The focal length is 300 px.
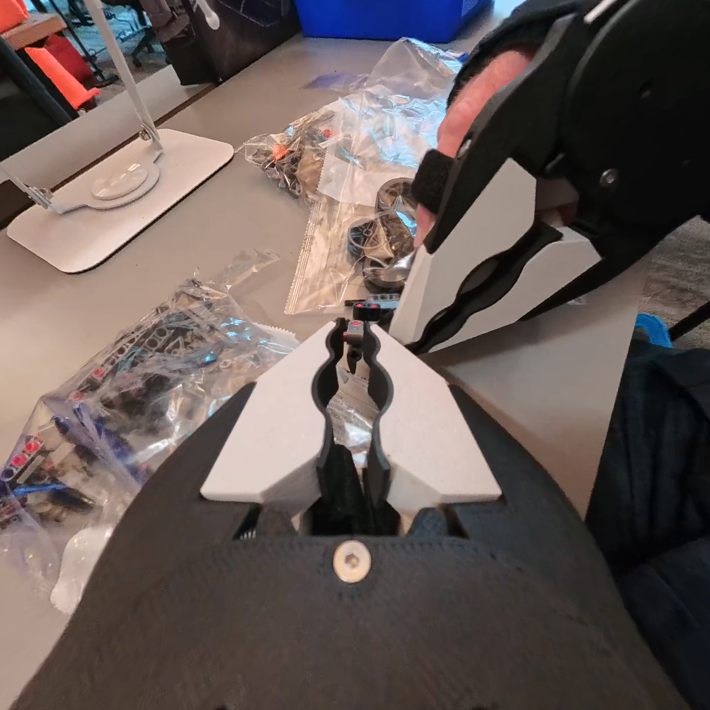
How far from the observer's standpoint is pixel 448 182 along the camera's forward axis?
11.2 cm

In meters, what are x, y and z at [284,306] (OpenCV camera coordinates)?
(-0.054, -0.037, 0.227)

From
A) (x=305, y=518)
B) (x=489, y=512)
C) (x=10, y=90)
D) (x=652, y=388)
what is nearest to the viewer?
(x=489, y=512)

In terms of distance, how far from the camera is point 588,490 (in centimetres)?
14.5

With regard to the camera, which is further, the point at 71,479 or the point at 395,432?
the point at 71,479

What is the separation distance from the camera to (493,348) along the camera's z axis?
0.189 meters

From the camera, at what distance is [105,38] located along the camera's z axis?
270mm

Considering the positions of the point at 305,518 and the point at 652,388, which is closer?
the point at 305,518

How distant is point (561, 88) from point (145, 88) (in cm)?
68.1

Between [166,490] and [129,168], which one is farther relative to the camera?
[129,168]

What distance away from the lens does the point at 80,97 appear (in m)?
2.391

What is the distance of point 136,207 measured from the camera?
0.315 meters

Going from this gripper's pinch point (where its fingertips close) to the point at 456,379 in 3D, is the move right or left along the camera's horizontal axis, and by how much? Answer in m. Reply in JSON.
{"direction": "right", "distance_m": 0.062}

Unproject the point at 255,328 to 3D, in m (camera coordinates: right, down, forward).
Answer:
(-0.065, -0.018, 0.195)

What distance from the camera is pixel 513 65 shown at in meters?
0.112

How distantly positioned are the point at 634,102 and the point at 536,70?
0.032 metres

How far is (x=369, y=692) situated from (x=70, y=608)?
0.605ft

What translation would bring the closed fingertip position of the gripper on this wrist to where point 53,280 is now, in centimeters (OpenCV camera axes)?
(-28.2, -5.5, 12.7)

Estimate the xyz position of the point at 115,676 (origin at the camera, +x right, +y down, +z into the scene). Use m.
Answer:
(-0.031, 0.041, 0.038)

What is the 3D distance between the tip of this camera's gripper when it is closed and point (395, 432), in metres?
0.083

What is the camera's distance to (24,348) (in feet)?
0.788

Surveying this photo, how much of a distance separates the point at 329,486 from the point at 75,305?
273 mm

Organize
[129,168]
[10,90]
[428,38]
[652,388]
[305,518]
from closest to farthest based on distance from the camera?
[305,518]
[652,388]
[129,168]
[428,38]
[10,90]

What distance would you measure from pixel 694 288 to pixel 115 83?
426.8cm

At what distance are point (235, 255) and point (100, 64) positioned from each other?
14.332 feet

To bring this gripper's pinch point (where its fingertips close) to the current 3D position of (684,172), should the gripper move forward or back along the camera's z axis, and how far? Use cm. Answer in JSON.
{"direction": "back", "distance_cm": 5.0}

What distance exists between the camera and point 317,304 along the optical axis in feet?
0.733
